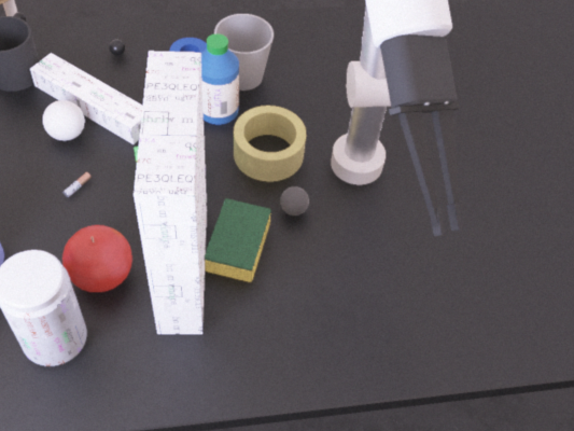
nearest to cam (the spot at pixel (x=30, y=317)|the spot at pixel (x=294, y=205)): The spot at pixel (x=30, y=317).
nearest to cam (the cup @ (x=248, y=39)|the ball @ (x=294, y=200)): The ball.
nearest to cam (the mug @ (x=9, y=63)|the spot at pixel (x=502, y=9)): The mug @ (x=9, y=63).
nearest to cam (the spot at pixel (x=33, y=2)|the spot at pixel (x=99, y=291)): The spot at pixel (x=99, y=291).
nearest to cam (the spot at pixel (x=252, y=0)|the spot at pixel (x=93, y=112)): The spot at pixel (x=93, y=112).
direct distance the cup @ (x=248, y=39)–the bottle @ (x=220, y=81): 0.150 metres.
